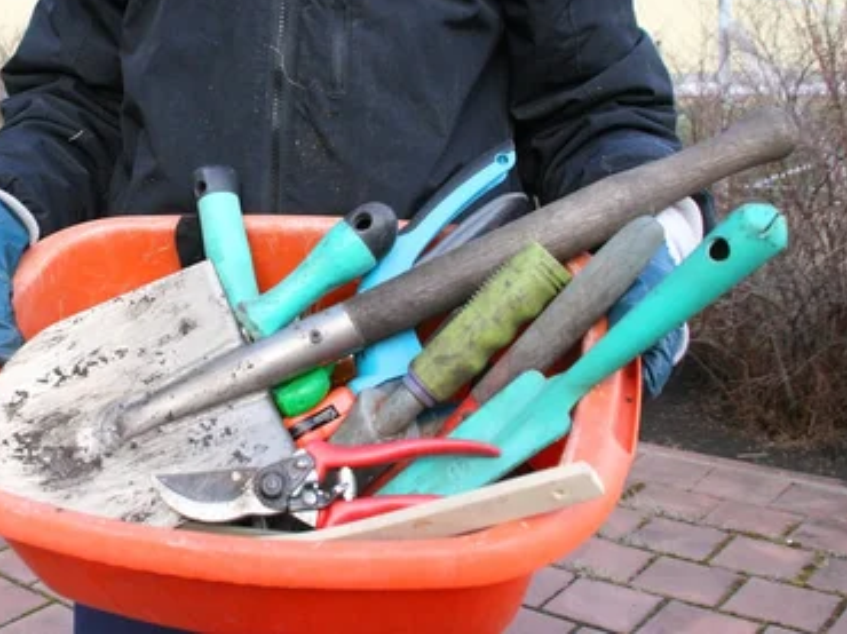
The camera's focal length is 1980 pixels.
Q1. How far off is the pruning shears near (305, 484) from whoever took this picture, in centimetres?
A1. 118.2

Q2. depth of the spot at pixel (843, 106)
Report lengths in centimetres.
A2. 321.2

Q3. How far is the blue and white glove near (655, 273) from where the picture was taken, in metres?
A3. 1.253

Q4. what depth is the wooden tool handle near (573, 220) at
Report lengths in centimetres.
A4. 127.4

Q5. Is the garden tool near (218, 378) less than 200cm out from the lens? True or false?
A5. True

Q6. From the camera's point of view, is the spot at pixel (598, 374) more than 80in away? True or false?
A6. False

